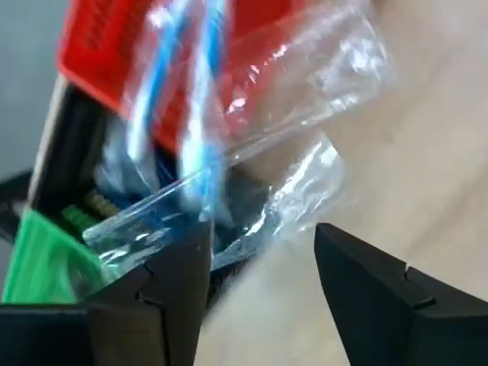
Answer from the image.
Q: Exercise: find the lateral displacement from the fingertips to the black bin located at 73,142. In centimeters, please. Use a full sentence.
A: The side-to-side move that centers the gripper on the black bin located at 73,142 is 12.6 centimeters left.
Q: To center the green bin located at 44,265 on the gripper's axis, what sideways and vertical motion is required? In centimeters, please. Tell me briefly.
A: Shift 16.4 centimeters left and 9.5 centimeters down.
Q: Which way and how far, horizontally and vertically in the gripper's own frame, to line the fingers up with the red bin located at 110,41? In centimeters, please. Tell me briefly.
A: It's 8.6 centimeters left and 7.0 centimeters up.
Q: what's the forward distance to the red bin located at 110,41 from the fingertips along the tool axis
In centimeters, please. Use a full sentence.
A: The approach-axis offset between the TCP and the red bin located at 110,41 is 12.0 centimeters.
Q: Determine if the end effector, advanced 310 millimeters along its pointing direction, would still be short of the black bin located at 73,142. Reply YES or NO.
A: NO
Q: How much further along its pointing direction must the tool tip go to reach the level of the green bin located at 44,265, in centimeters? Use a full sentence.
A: To be level with the green bin located at 44,265, the gripper must still advance 12.8 centimeters.
